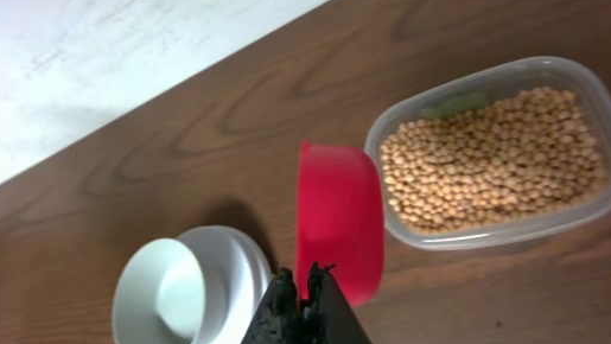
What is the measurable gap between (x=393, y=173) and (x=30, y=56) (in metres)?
0.47

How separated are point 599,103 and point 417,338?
21.5 cm

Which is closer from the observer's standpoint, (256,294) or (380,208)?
(380,208)

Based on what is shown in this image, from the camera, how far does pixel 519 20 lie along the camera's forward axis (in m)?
0.36

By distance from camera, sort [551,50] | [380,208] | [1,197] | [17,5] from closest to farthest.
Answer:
[380,208] → [551,50] → [17,5] → [1,197]

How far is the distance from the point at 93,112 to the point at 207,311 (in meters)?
0.42

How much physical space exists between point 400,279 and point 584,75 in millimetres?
203

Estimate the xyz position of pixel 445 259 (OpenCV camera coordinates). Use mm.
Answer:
(117, 73, 326)

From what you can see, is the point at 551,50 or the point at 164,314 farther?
the point at 164,314

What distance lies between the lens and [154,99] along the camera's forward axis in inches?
22.90

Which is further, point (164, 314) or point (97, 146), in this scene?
point (97, 146)

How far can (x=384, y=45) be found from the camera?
417 mm

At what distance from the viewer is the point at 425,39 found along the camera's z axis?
0.40 metres

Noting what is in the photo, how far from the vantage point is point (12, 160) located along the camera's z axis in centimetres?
66.8

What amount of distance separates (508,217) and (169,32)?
42.6 centimetres

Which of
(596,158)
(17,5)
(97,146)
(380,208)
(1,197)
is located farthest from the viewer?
(1,197)

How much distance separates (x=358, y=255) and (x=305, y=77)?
37.4 centimetres

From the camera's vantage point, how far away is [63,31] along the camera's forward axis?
443 mm

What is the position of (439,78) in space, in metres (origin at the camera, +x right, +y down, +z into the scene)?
(0.130, -0.090, 0.376)

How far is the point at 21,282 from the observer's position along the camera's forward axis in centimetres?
61.0

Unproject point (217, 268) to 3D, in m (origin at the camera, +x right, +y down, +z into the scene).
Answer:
(-0.086, 0.095, 0.375)

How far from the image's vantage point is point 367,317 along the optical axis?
0.34 metres

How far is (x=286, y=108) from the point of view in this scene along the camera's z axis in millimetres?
455
